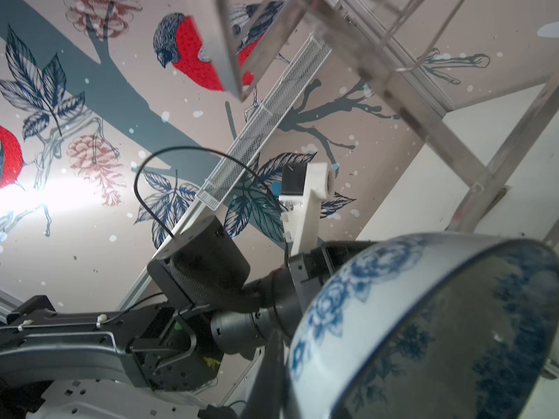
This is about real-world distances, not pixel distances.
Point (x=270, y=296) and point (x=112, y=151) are 58.6 centimeters apart.
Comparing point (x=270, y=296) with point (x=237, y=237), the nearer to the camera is point (x=270, y=296).
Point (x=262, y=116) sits 55.7 centimeters from the camera.
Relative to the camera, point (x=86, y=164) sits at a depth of 59.5 centimeters.
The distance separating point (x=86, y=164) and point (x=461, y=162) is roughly 73.6 centimeters.
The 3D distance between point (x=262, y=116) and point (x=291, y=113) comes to 8.7 centimeters.
